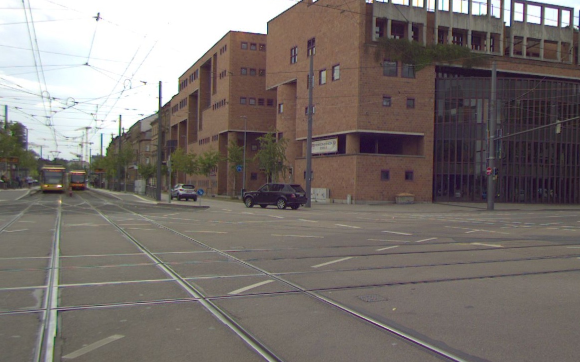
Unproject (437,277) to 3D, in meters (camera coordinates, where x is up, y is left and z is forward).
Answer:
(-1.58, -2.51, 8.09)

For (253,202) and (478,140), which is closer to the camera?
(253,202)

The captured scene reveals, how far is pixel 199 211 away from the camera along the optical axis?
83.6 feet

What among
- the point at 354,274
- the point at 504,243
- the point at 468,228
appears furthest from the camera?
the point at 468,228

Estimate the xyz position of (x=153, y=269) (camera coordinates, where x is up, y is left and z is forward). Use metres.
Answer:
(-1.46, 2.30, 8.78)

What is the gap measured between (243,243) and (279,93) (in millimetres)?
47661

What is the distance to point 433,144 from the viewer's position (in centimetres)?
4628

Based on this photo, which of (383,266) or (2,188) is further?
(2,188)

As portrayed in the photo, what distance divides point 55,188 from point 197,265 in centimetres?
5839

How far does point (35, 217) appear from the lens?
20.3 m

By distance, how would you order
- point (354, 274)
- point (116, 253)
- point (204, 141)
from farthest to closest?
point (204, 141), point (116, 253), point (354, 274)

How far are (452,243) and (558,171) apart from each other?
38855 mm

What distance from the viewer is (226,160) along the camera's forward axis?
67798 mm

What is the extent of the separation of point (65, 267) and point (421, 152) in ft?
132

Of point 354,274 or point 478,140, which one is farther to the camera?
point 478,140

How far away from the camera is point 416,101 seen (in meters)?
45.6

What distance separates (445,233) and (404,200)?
29.2 meters

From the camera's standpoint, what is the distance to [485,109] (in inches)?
1767

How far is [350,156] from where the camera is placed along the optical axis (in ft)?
147

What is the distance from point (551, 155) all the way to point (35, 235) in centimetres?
4444

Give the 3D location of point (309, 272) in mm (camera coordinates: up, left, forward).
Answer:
(-1520, -358, 8427)

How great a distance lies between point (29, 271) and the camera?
856 cm

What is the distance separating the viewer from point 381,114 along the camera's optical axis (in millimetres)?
45010
